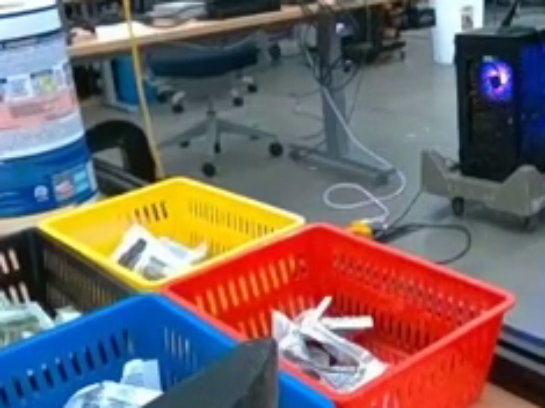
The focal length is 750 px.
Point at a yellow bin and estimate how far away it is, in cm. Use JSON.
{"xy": [193, 212], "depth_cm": 56.4}
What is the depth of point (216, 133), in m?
4.298
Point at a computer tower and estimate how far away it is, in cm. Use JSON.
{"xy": [527, 68], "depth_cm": 270.7}
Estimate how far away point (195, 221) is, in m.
0.566
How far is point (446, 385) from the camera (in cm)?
34.6
